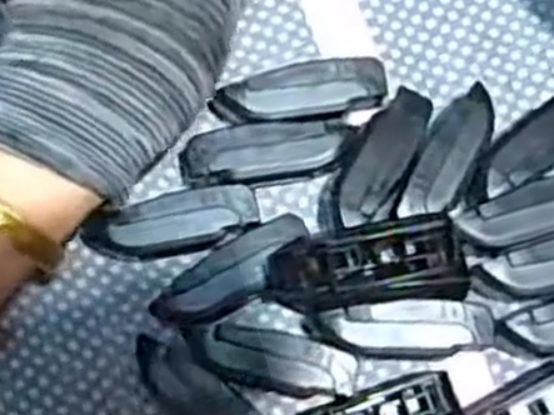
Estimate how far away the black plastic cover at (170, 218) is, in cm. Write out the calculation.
Edges: (86, 245), (257, 202)
Real size ≈ 5.7 cm
Size in pixels = √((257 − 86)² + (245 − 202)²) = 176 px
Focal length ≈ 960 px
Distance = focal length × real size / size in pixels = 960 × 5.7 / 176 = 31.1 cm
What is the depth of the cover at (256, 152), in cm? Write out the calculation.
Edges: (178, 161), (348, 144)
Real size ≈ 5.6 cm
Size in pixels = √((348 − 178)² + (161 − 144)²) = 171 px
Distance = focal length × real size / size in pixels = 960 × 5.6 / 171 = 31.4 cm
